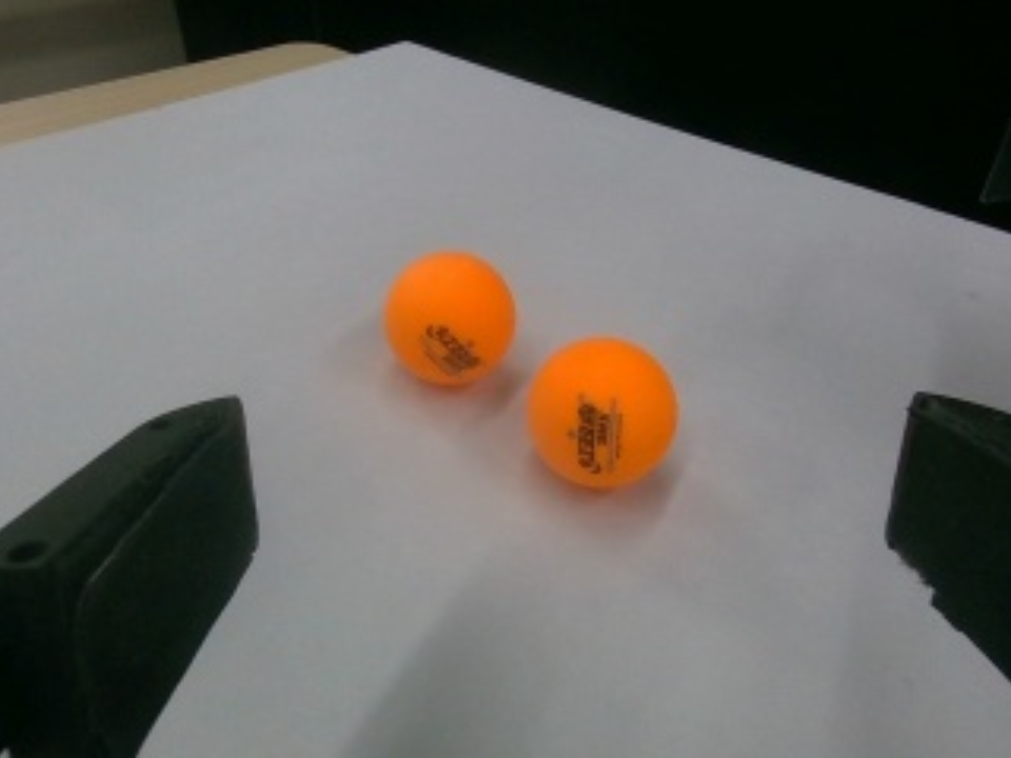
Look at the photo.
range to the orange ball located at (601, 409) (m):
0.167
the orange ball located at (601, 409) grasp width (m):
0.038
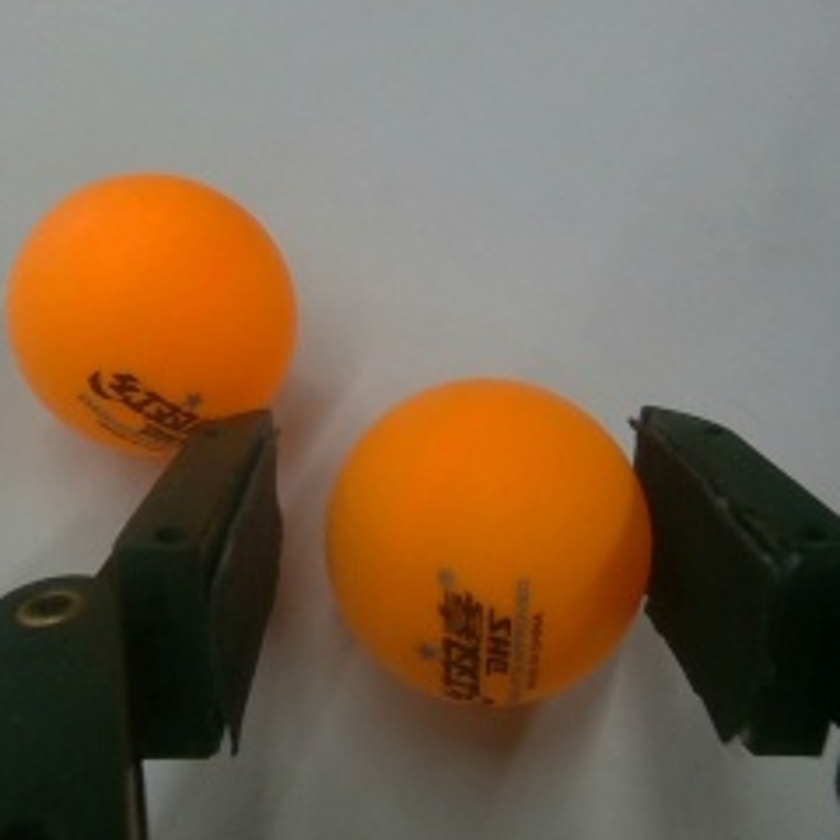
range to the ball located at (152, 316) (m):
0.094
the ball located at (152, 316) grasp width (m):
0.037
